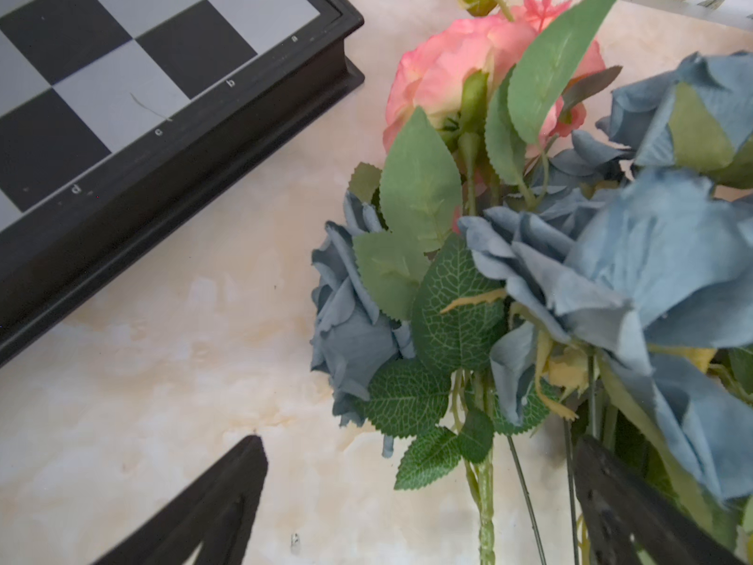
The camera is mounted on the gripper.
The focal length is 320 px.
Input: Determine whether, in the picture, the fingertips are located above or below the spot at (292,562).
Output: above
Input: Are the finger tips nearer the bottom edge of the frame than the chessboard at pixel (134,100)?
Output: yes
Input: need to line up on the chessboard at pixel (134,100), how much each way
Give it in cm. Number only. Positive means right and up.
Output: -11.8, 8.9
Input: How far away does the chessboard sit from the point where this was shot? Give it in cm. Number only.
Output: 13.0
